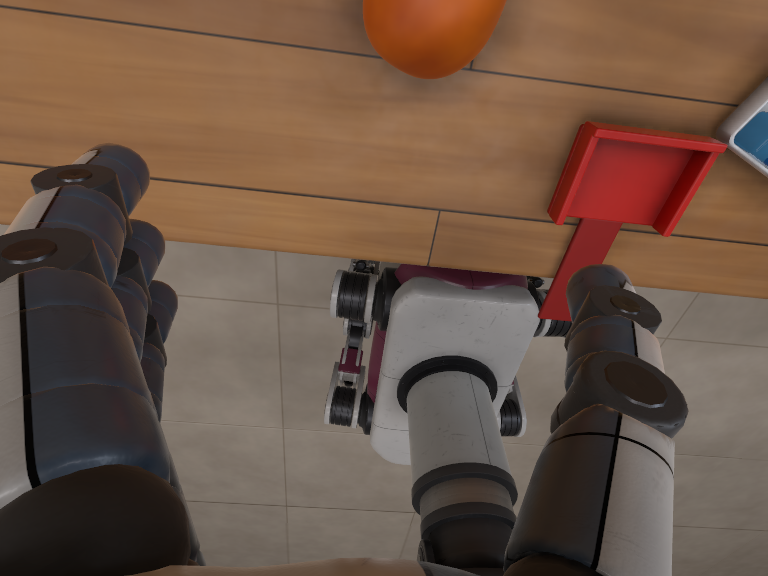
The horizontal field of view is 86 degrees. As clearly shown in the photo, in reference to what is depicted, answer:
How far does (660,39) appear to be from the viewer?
33.6 centimetres

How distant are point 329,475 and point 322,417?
0.465m

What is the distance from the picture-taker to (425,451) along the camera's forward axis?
64.4 cm

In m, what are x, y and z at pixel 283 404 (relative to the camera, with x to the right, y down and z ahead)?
(-0.419, 0.486, 1.702)

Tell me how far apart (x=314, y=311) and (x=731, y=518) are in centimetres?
269.5

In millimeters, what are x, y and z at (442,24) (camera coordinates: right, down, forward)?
(36, -162, 251)

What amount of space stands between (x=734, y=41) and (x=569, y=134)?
0.138m

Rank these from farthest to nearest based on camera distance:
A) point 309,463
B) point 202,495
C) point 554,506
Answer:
point 202,495 → point 309,463 → point 554,506

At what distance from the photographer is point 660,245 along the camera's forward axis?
0.452m

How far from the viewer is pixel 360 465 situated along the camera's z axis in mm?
1978

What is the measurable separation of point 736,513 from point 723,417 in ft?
3.300

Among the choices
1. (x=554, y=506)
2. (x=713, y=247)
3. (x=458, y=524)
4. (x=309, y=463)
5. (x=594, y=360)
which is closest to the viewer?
(x=554, y=506)

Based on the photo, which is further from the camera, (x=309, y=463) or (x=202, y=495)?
(x=202, y=495)

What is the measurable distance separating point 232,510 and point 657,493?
261.7 cm

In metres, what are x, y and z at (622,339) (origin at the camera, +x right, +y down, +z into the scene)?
(0.059, 0.013, 0.101)

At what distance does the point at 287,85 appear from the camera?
0.355m

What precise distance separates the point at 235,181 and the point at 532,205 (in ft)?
0.991

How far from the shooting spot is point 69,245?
7.0 cm

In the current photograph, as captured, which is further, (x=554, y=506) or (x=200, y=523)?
(x=200, y=523)

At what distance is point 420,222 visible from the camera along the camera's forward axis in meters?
0.433

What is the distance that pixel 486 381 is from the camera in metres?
0.764

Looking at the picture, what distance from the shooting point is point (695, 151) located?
1.245 feet

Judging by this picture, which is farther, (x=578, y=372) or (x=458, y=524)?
(x=458, y=524)
